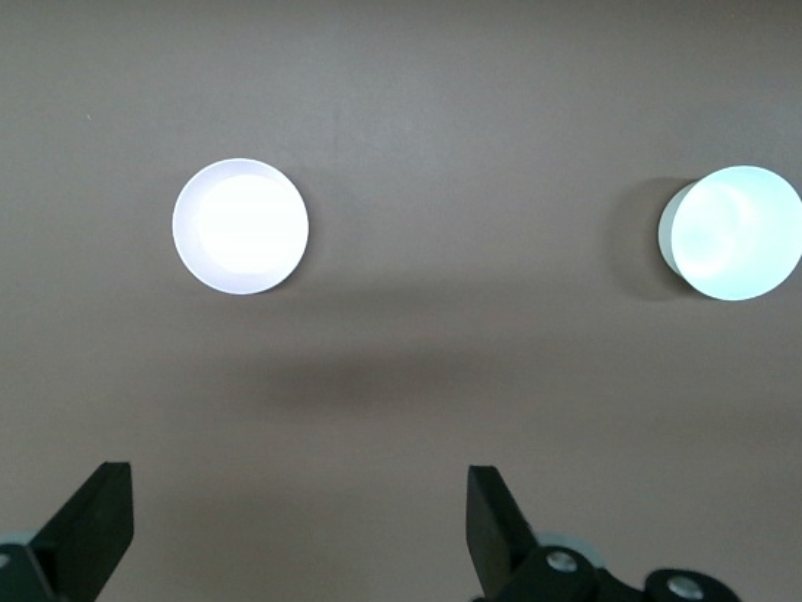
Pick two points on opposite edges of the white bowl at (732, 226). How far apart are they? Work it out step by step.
True size ≈ 11.9 cm
Edges: (730, 167), (730, 299)
Size in the image = 299 − 167 = 132 px
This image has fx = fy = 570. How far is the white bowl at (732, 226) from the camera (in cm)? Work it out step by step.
Distance = focal length × true size / size in the image = 570 × 11.9 / 132 = 51.4 cm
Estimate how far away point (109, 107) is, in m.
0.533
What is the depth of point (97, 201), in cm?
54.3
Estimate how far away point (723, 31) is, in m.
0.520
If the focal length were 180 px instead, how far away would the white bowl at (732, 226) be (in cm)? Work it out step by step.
Distance = focal length × true size / size in the image = 180 × 11.9 / 132 = 16.2 cm
